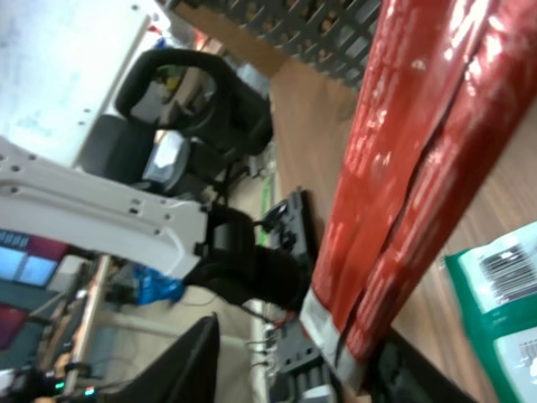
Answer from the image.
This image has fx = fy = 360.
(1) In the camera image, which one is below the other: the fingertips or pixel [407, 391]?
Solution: pixel [407, 391]
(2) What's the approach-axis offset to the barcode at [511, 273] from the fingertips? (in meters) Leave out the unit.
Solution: 0.148
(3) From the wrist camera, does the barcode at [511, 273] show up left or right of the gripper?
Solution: right
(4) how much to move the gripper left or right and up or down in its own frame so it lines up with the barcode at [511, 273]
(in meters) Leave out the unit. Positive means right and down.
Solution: 0.160, 0.087
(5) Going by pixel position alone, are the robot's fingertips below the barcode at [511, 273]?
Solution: yes
